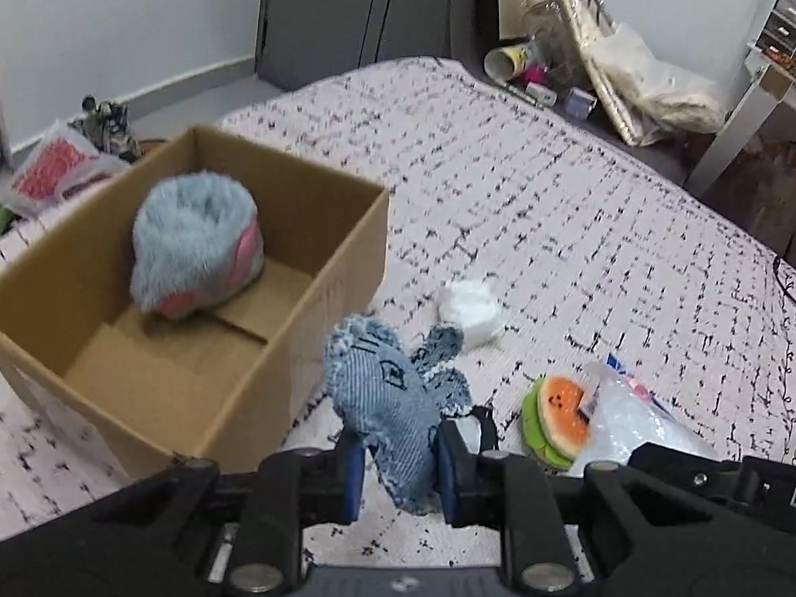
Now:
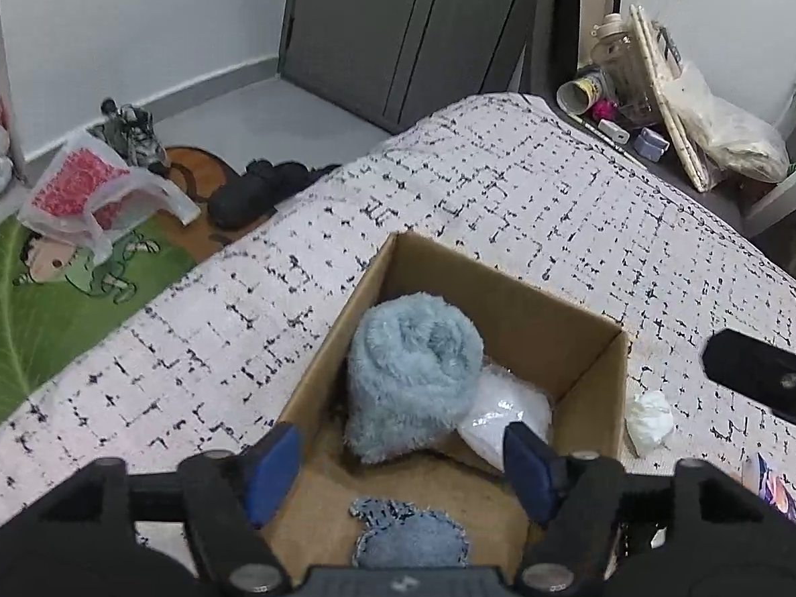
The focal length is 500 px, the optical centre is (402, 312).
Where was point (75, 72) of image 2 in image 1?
[57, 71]
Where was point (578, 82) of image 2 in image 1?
[505, 49]
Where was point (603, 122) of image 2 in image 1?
[531, 85]
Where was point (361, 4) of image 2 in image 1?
[326, 2]
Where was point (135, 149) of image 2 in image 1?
[109, 140]
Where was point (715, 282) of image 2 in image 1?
[613, 211]
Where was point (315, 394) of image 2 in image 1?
[91, 237]
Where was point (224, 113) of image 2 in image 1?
[199, 110]
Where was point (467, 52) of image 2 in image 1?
[422, 41]
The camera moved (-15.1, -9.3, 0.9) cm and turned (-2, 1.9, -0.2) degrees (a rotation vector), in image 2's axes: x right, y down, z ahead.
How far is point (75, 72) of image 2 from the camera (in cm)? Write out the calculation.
Same point in image 1: (57, 71)
Lens distortion: too large to triangulate
Depth ≈ 90.4 cm
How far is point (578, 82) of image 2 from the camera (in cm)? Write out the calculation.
Same point in image 1: (505, 49)
Lens distortion: too large to triangulate
Depth ≈ 77.5 cm
